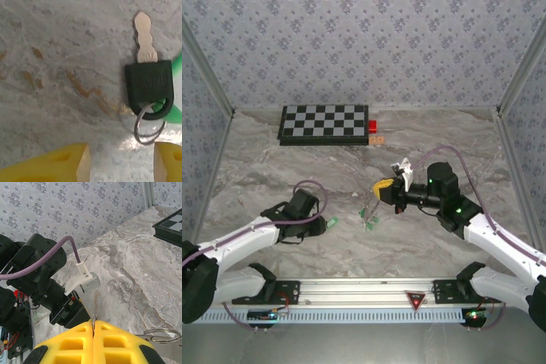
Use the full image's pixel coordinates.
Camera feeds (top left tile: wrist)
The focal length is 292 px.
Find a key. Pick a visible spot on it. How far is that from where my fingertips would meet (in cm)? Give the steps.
Where the fingertips would meet: pixel (120, 159), depth ≈ 9.3 cm
Key: pixel (147, 79), depth ≈ 10.9 cm
Forward = object depth − fingertip depth = 10.9 − 9.3 = 1.6 cm
Right of the fingertips ≈ 1.0 cm
Down from the fingertips ≈ -2.4 cm
Total distance = √(forward² + right² + down²) = √(1.6² + 1.0² + (-2.4)²) = 3.1 cm
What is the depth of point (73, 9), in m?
0.102
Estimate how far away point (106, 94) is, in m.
0.109
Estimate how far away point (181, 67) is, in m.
0.115
